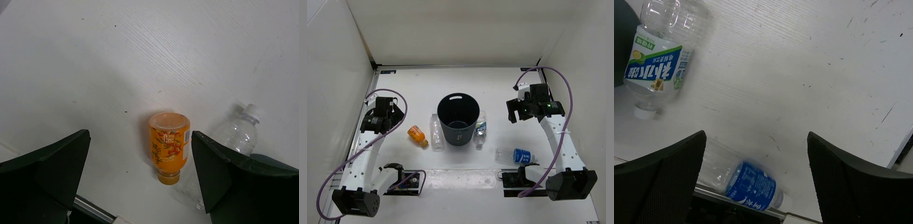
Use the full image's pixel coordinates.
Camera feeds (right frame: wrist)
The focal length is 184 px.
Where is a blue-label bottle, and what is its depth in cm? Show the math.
Pixel: (751, 186)
Endpoints: (734, 200), (754, 165)
Apparent size = sqrt((754 - 734)**2 + (200 - 165)**2) = 40 px
True size ~ 6.6 cm
Distance from the camera = focal length * true size / apparent size = 184 * 6.6 / 40 = 30.4 cm
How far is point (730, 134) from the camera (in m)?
0.335
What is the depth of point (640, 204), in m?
0.073
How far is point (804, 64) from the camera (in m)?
0.305
